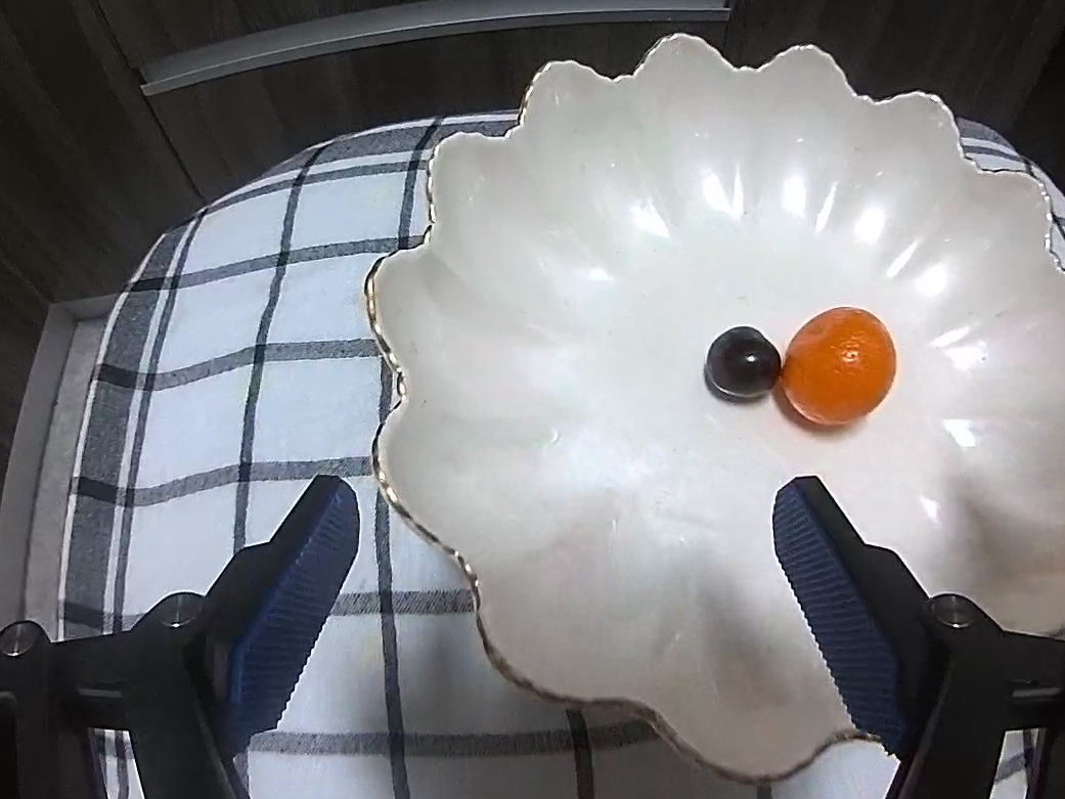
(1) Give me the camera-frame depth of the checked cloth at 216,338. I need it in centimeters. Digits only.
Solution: 25.4
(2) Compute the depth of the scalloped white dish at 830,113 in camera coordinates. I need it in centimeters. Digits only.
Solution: 26.1
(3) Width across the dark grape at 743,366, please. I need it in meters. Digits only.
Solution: 0.027
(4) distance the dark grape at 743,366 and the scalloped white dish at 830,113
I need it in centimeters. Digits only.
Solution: 13.4
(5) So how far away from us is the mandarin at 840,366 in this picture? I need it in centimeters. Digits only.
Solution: 20.3
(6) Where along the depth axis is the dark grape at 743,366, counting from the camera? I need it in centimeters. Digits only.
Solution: 21.8
